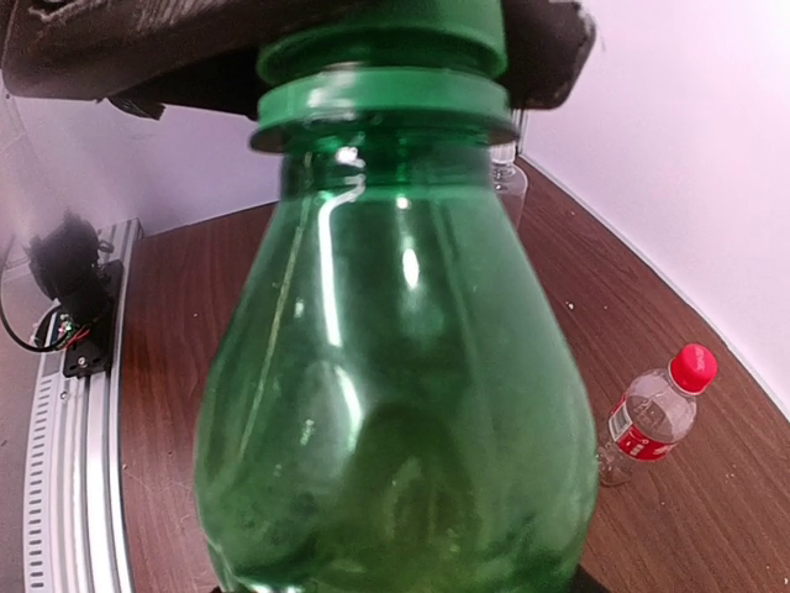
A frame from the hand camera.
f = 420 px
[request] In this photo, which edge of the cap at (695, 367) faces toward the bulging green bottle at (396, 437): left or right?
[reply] left
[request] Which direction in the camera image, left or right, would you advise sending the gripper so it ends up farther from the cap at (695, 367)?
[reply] left
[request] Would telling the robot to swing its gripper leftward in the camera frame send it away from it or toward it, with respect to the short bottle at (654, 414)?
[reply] away from it
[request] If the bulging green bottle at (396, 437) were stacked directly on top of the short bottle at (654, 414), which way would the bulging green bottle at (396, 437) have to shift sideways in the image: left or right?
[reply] right
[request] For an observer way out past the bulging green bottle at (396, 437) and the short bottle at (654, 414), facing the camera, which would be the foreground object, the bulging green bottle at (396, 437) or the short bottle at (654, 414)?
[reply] the short bottle
